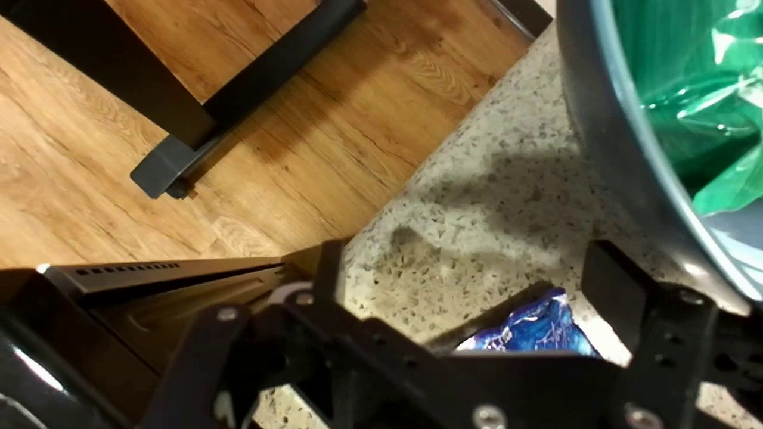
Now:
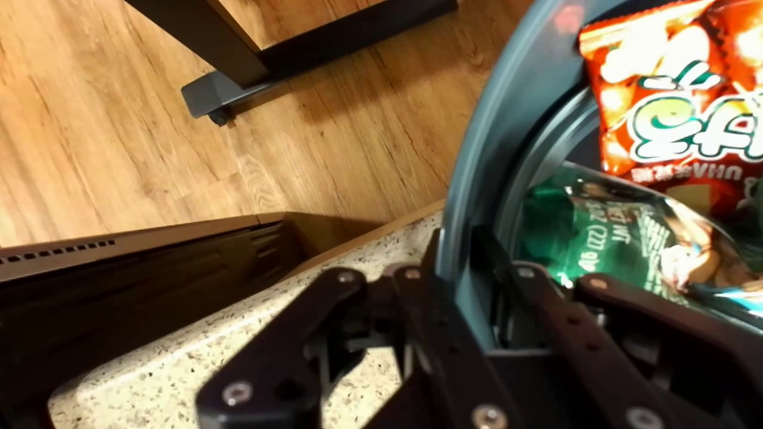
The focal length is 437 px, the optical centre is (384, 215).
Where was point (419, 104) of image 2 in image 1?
[366, 106]
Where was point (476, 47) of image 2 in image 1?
[396, 38]
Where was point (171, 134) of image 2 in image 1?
[133, 229]
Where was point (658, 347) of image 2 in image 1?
on the gripper
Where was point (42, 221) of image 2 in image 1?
hidden
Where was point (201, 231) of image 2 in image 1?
[234, 265]
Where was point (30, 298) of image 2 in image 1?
[148, 305]
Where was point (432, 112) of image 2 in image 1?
[381, 108]
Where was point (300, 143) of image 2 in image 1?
[268, 186]
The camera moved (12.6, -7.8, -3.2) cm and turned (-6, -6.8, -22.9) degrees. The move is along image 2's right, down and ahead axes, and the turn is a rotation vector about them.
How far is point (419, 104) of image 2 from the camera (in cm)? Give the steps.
In image 1: (366, 106)
Lens distortion: small
Corrected for the turn = (366, 106) rotated by (6, 6.8, 22.9) degrees = (472, 68)
Parallax in x = 472 − 419 = 53 px
Pixels from centre = 472 − 384 = 88 px
Depth = (focal length × move right − pixels from centre × move ahead) ÷ parallax = (437 × 12.6 − 88 × (-3.2)) ÷ 53 = (5506.2 − (-281.6)) ÷ 53 = 5787.8 ÷ 53 = 109.2 cm
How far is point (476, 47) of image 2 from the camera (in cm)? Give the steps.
In image 1: (396, 38)
Lens distortion: small
Corrected for the turn = (396, 38) rotated by (6, 6.8, 22.9) degrees = (531, 10)
Parallax in x = 531 − 476 = 55 px
Pixels from centre = 531 − 384 = 147 px
Depth = (focal length × move right − pixels from centre × move ahead) ÷ parallax = (437 × 12.6 − 147 × (-3.2)) ÷ 55 = (5506.2 − (-470.4)) ÷ 55 = 5976.6 ÷ 55 = 108.7 cm
